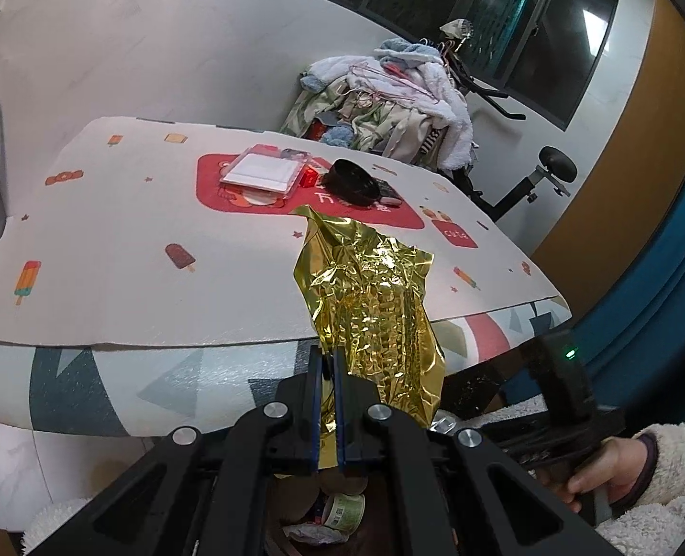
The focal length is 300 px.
the spot at (414, 88) further than 200 centimetres from cam
A. Yes
B. No

B

What is the distance between the camera and the spot at (130, 414)?
A. 7.3 centimetres
B. 14.5 centimetres
C. 3.6 centimetres

B

How far is the spot at (357, 199) from me, looking through this camera?
A. 90.1 centimetres
B. 181.2 centimetres
C. 22.3 centimetres
D. 44.8 centimetres

D

Now find how far the spot at (302, 164) is from the spot at (414, 88).
A. 87.3 centimetres
B. 135.5 centimetres

A

